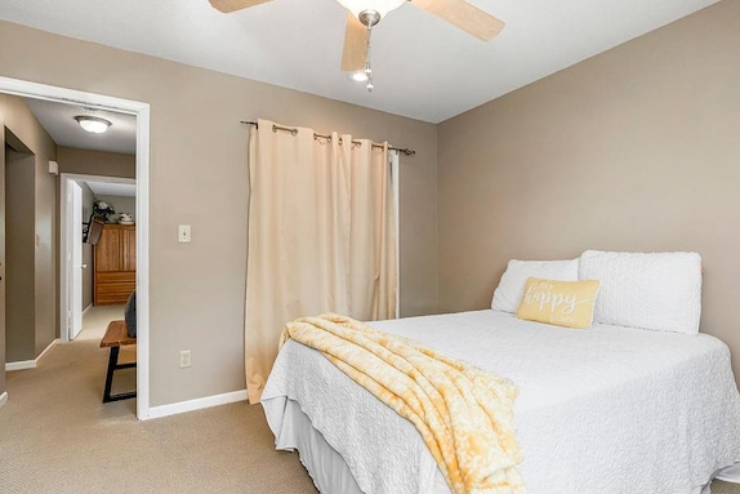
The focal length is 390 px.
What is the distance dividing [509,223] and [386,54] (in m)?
1.64

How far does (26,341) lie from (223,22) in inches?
142

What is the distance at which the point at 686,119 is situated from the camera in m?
2.17

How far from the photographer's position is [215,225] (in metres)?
2.90

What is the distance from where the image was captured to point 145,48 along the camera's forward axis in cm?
255

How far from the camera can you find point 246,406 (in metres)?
2.86

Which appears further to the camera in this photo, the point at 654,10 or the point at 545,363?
the point at 654,10

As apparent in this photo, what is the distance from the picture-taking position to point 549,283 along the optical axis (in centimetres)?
243

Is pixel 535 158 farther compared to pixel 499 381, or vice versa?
pixel 535 158

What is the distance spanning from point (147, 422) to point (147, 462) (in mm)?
541

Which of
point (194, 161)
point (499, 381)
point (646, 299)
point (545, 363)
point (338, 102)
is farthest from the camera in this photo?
point (338, 102)

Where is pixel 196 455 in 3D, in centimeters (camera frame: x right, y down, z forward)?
(-96, 116, 219)

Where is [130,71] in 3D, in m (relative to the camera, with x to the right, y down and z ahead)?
(-1.58, -1.16, 2.59)

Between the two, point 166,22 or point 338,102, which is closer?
point 166,22

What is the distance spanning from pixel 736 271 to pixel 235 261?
3065 millimetres

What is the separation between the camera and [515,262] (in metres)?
2.92

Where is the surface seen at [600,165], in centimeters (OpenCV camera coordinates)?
(154, -54, 259)

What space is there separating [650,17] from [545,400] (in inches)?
88.1

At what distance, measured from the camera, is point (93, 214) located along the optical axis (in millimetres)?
7505

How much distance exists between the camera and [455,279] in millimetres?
3784

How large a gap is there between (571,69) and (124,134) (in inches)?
169

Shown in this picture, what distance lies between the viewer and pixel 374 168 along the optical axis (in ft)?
11.7

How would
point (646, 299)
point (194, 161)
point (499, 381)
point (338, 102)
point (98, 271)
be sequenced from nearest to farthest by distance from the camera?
point (499, 381) → point (646, 299) → point (194, 161) → point (338, 102) → point (98, 271)
